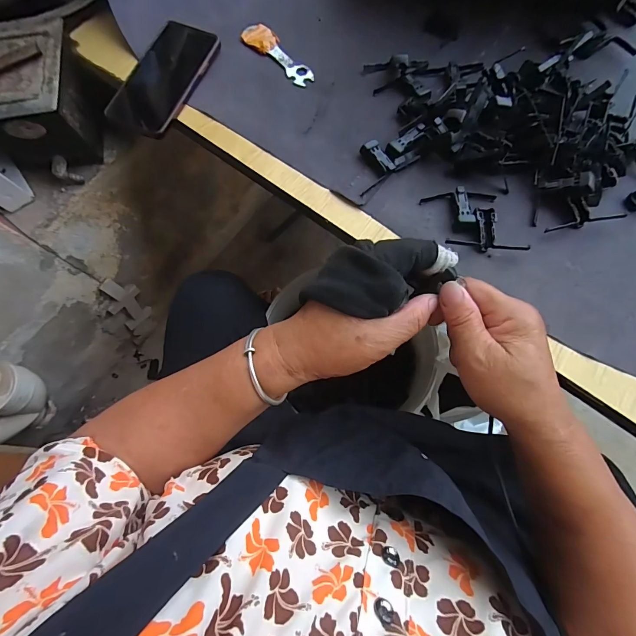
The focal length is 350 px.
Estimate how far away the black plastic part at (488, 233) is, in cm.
37.3
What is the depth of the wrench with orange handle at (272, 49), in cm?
45.0
